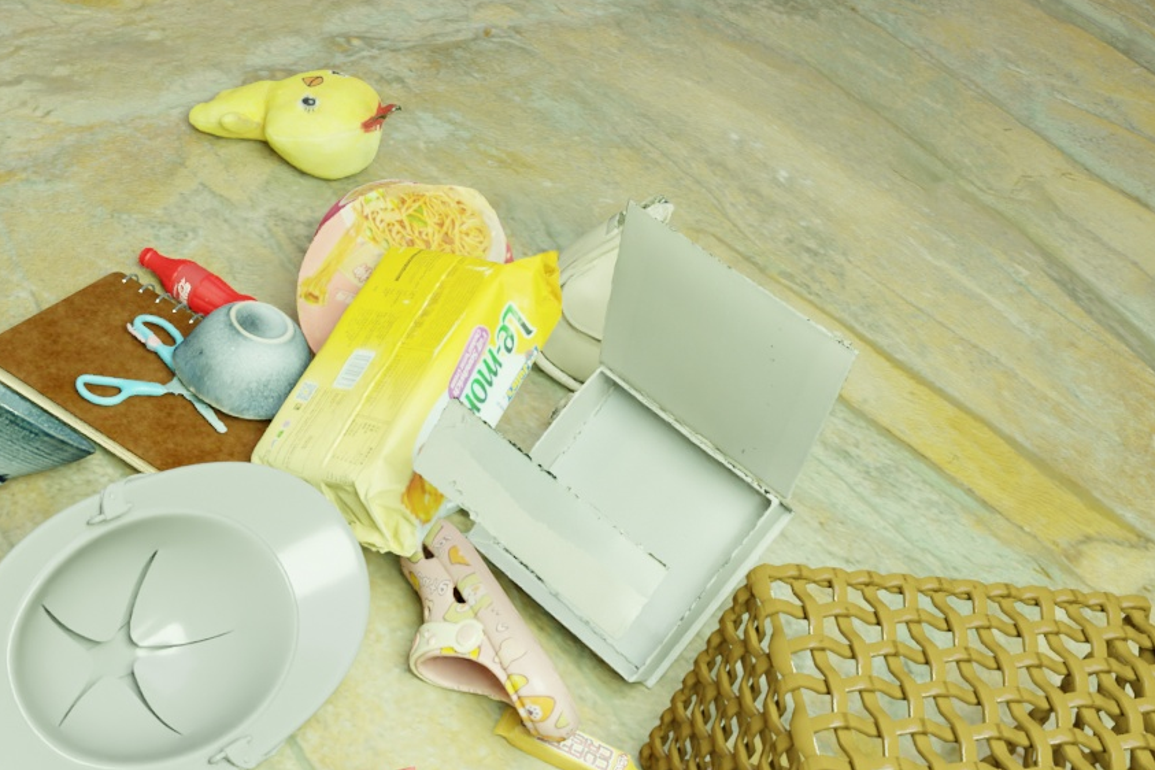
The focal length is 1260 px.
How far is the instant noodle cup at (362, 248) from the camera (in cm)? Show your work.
Edges: (295, 303), (494, 209)
True size ≈ 18.0 cm
Apparent size = √((494 − 295)² + (303 − 209)²) = 220 px
Depth = focal length × true size / apparent size = 1260 × 18.0 / 220 = 103.1 cm
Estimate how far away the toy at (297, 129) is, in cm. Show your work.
Edges: (202, 103), (366, 167)
True size ≈ 17.0 cm
Apparent size = √((366 − 202)² + (167 − 103)²) = 176 px
Depth = focal length × true size / apparent size = 1260 × 17.0 / 176 = 121.7 cm
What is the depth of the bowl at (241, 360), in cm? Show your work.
Edges: (179, 342), (279, 409)
True size ≈ 9.1 cm
Apparent size = √((279 − 179)² + (409 − 342)²) = 120 px
Depth = focal length × true size / apparent size = 1260 × 9.1 / 120 = 95.5 cm
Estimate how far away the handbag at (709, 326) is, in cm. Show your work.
Edges: (611, 270), (831, 406)
True size ≈ 21.1 cm
Apparent size = √((831 − 611)² + (406 − 270)²) = 259 px
Depth = focal length × true size / apparent size = 1260 × 21.1 / 259 = 102.6 cm
